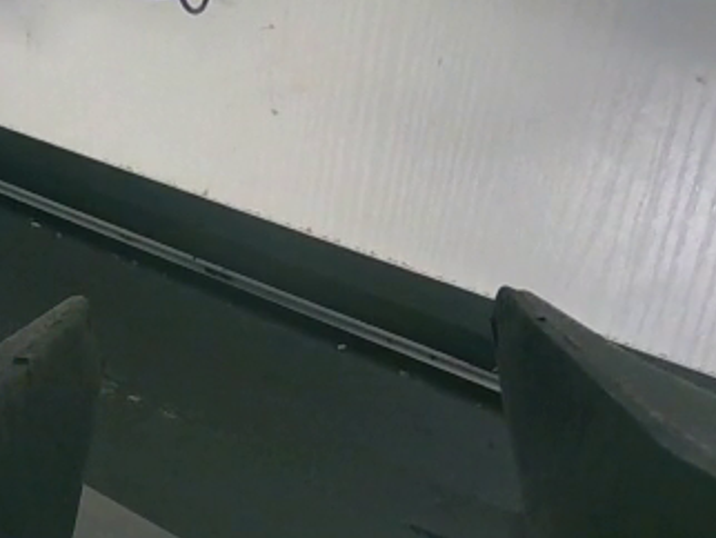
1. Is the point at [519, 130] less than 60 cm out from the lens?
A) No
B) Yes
B
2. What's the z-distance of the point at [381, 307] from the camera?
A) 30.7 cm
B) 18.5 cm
A
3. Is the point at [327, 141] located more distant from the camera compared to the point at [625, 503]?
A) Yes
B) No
A
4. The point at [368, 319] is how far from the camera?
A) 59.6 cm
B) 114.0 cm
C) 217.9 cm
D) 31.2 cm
D
